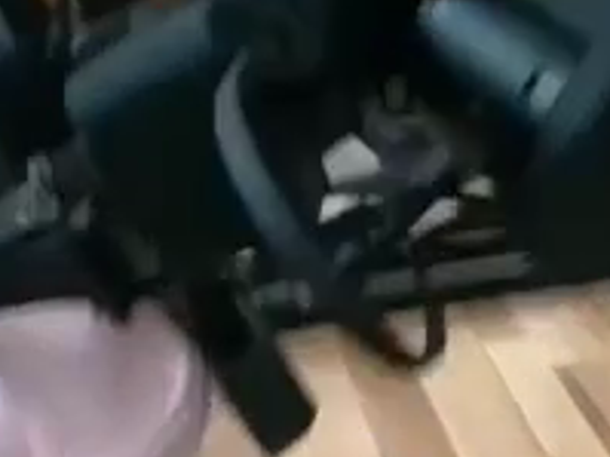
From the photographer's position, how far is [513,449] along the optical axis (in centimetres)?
58.6

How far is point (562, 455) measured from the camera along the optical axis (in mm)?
580

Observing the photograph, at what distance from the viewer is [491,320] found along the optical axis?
71.5 centimetres

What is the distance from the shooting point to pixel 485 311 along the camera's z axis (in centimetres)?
72.4
